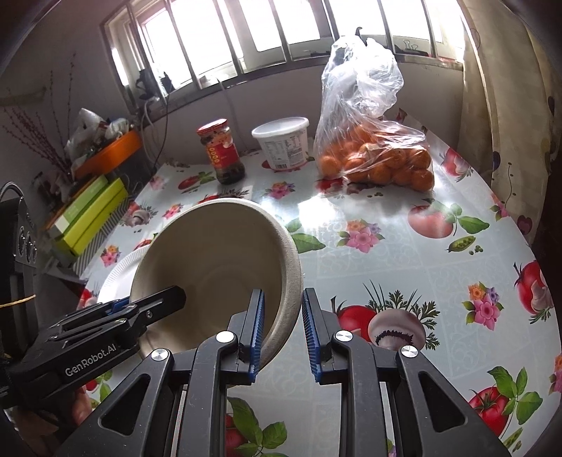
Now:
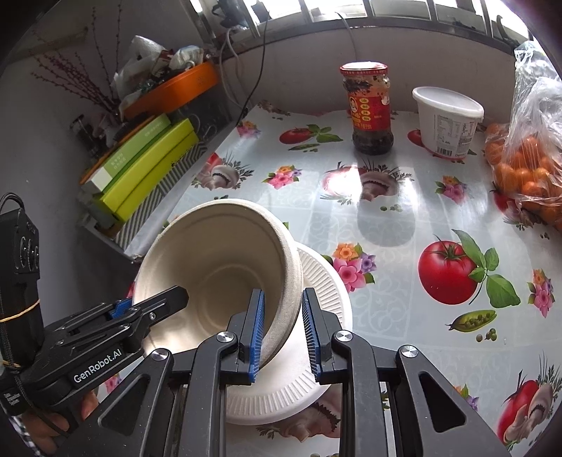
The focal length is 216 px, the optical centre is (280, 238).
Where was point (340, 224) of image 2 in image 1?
hidden
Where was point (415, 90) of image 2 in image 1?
[253, 131]
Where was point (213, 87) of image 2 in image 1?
[137, 150]
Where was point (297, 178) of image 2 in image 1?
[180, 210]
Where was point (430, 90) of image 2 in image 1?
[266, 125]
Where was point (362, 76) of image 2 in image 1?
[207, 133]
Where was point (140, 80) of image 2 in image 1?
[85, 146]
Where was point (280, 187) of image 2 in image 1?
[169, 218]
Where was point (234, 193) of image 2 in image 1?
[145, 227]
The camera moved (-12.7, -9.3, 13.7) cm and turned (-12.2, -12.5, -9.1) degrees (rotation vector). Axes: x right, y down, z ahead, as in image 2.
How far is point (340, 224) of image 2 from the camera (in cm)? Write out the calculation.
Match in image 1: hidden, so can't triangulate
Depth by eye ≈ 23.1 cm
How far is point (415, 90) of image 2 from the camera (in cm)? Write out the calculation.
Match in image 1: (253, 131)
Lens distortion: too large to triangulate
Depth by eye ≈ 22.0 cm
